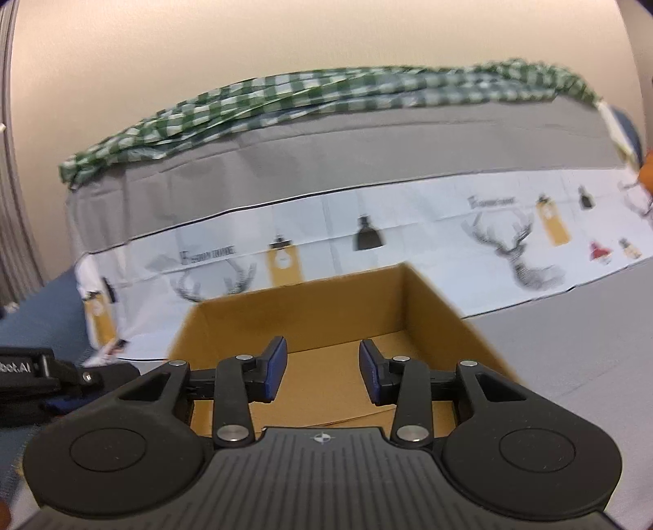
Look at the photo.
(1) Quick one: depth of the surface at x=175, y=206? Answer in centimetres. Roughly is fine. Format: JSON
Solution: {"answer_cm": 58}
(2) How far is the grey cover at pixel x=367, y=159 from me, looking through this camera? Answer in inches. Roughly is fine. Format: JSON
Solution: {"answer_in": 23}
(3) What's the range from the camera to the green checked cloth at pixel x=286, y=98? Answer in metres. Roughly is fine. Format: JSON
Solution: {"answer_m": 0.56}
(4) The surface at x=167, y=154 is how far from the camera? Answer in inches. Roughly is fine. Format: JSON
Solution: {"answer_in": 22}
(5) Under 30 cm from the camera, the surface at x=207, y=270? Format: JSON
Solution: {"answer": false}
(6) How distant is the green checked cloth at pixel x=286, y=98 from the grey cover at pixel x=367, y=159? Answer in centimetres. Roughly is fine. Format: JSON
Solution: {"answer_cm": 22}
